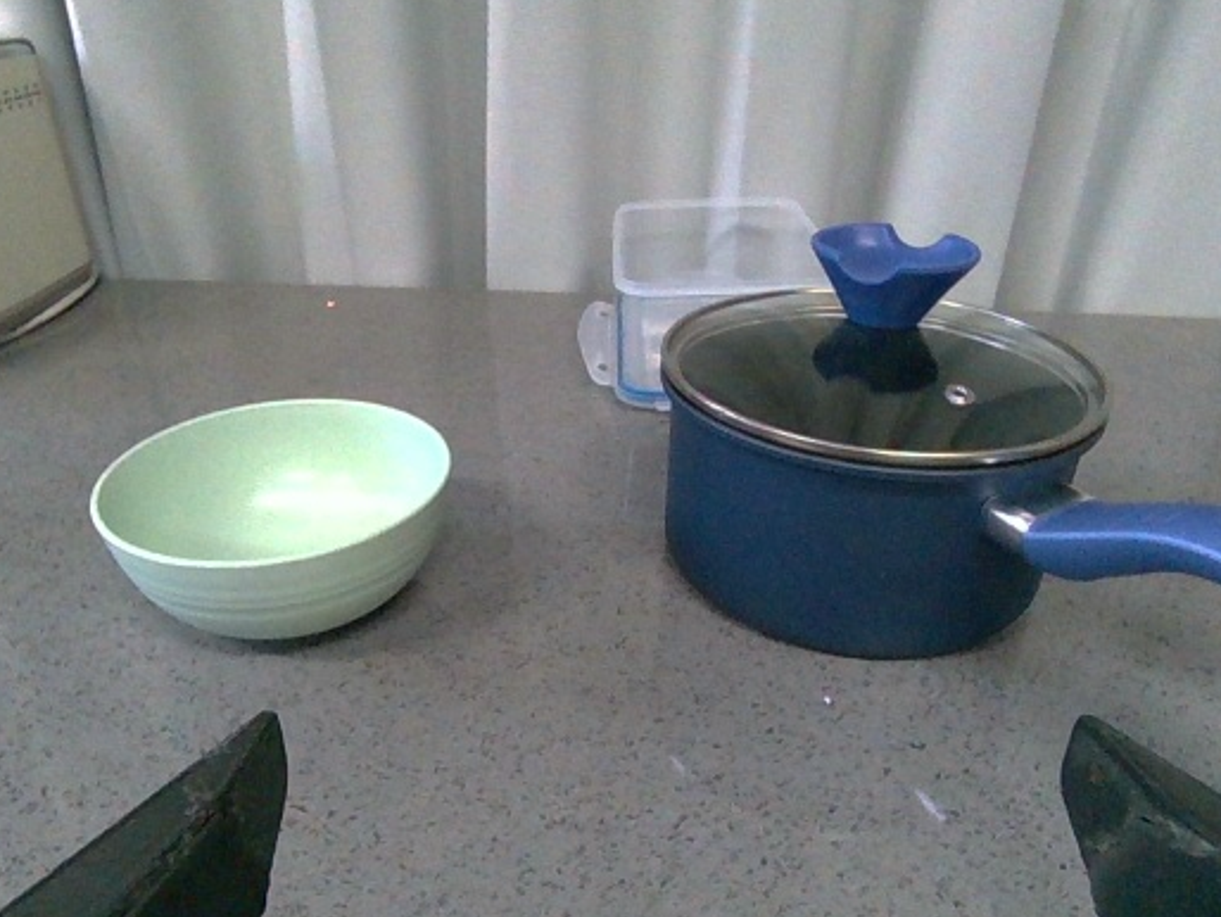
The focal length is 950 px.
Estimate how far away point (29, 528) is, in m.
0.435
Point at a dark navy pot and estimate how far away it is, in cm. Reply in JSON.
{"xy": [880, 497], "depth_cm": 31.1}
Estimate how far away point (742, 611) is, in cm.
36.8
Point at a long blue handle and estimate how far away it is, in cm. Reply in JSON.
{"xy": [1184, 554], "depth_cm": 26.0}
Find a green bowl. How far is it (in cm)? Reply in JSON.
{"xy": [271, 516], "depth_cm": 41.8}
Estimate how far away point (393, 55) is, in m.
0.654
